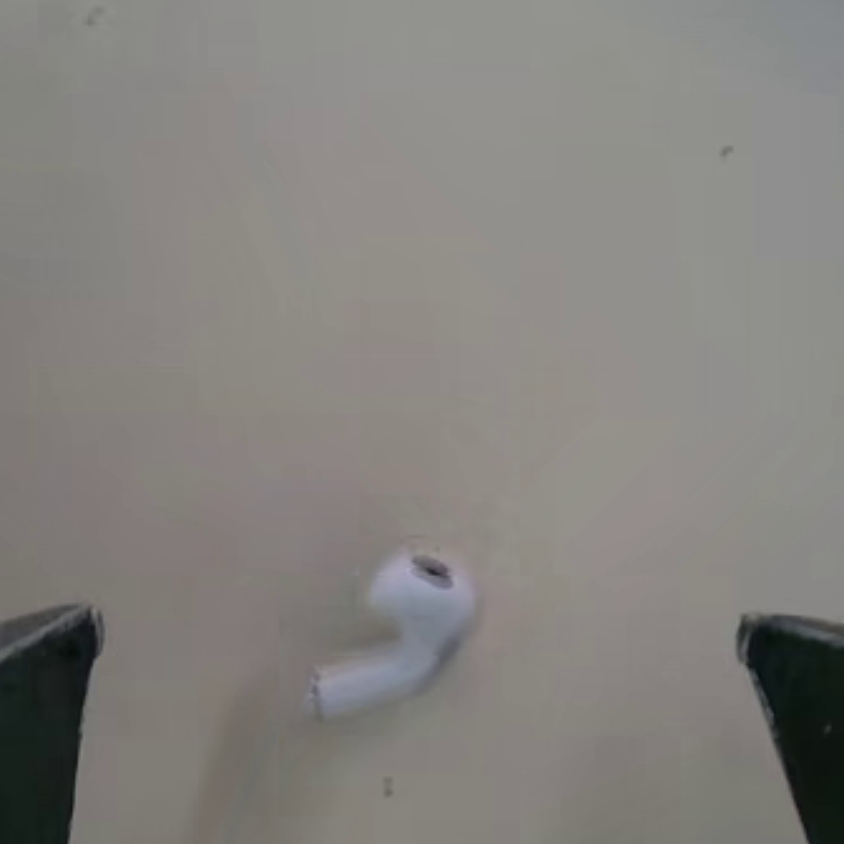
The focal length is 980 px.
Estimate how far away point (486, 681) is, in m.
0.150
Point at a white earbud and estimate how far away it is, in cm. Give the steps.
Pixel: (423, 591)
Endpoints: (353, 712), (448, 560)
Span in pixels = √((448 - 353)² + (712 - 560)²) = 179 px
Actual span ≈ 2.9 cm
Distance = focal length · actual span / span in pixels = 980 · 2.9 / 179 = 15.9 cm
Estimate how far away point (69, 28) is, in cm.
21.5
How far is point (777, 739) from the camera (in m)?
0.099
